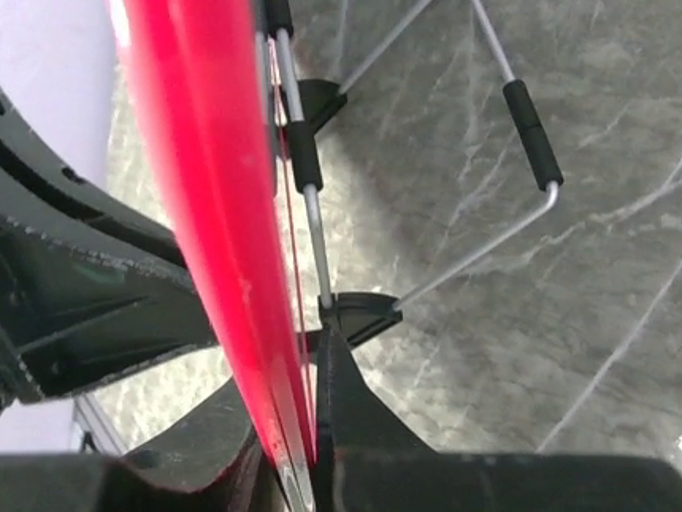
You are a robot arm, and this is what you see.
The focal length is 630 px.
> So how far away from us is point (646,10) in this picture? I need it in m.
0.246 metres.
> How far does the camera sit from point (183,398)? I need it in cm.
59.9 centimetres.
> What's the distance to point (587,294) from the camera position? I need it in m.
0.265 metres.
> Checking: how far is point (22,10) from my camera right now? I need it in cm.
72.7 centimetres.
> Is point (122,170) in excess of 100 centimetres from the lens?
No.
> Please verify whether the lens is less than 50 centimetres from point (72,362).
Yes.
